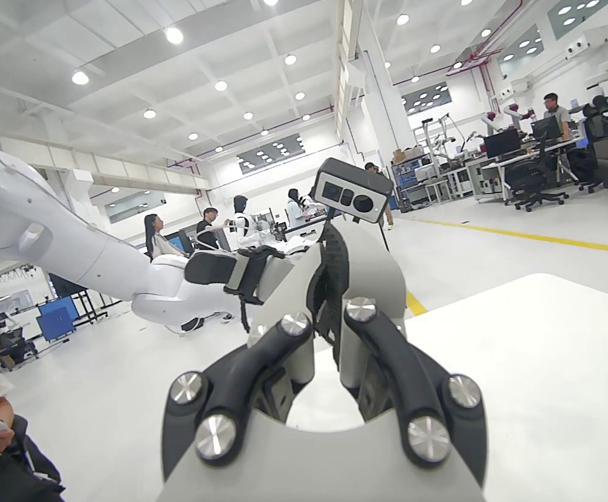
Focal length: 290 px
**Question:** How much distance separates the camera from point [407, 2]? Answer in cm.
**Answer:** Around 356.2 centimetres.

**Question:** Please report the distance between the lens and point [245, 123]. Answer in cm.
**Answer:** Around 590.0 centimetres.

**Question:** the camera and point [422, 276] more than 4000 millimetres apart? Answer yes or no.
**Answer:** No.

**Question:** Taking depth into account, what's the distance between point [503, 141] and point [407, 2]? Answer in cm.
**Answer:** Around 223.7 centimetres.

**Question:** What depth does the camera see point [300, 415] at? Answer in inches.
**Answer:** Around 18.1 inches.

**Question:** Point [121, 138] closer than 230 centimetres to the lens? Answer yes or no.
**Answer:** No.

